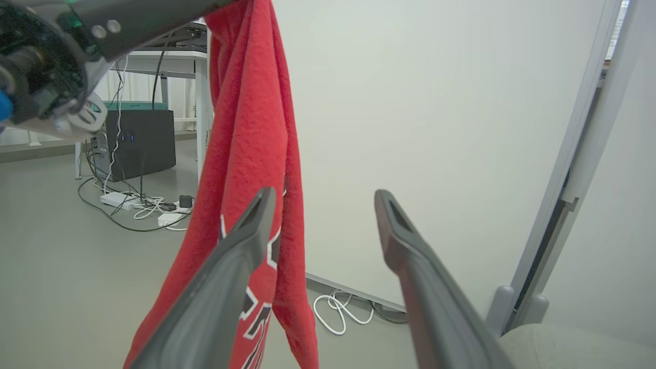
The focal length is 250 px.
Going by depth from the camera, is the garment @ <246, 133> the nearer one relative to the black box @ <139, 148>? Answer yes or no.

yes

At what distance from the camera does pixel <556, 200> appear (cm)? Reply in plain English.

Roughly 55.6 centimeters.

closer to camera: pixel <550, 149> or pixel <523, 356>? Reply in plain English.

Pretty sure it's pixel <523, 356>.

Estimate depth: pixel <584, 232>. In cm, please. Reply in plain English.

54.5 centimeters, roughly.

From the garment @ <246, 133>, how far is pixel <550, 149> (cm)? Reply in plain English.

I get 67.8 centimeters.

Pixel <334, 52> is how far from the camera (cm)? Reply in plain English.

Estimated at 65.8 centimeters.

